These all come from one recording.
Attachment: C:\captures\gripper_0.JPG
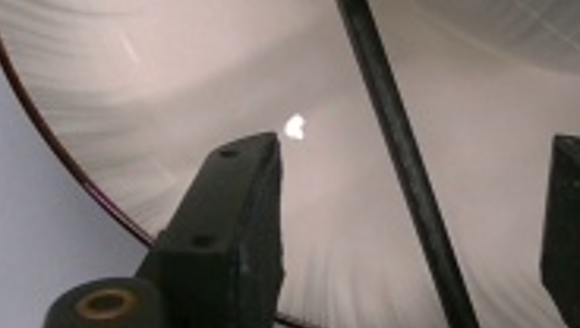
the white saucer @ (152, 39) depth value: 0.149 m
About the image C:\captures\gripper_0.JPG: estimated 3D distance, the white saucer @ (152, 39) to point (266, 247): 0.075 m
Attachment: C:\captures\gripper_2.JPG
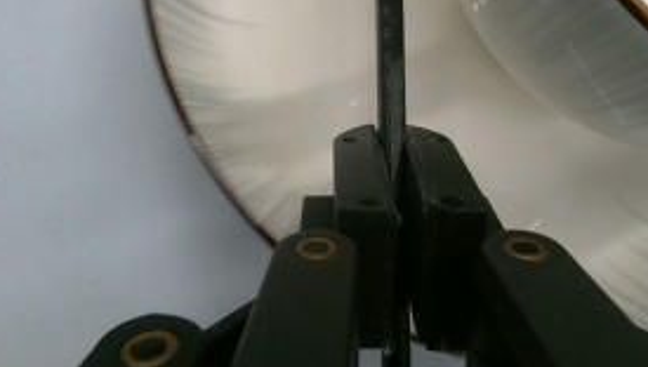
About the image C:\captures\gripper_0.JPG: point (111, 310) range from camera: 0.071 m
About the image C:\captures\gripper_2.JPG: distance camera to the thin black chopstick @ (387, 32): 0.096 m
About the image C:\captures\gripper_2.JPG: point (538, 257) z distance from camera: 0.071 m
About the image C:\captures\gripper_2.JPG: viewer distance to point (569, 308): 0.061 m
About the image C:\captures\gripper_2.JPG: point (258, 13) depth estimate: 0.130 m
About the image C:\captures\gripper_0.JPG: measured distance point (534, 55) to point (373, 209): 0.046 m
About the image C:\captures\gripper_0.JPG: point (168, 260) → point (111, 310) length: 0.008 m
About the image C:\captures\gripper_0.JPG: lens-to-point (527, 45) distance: 0.114 m
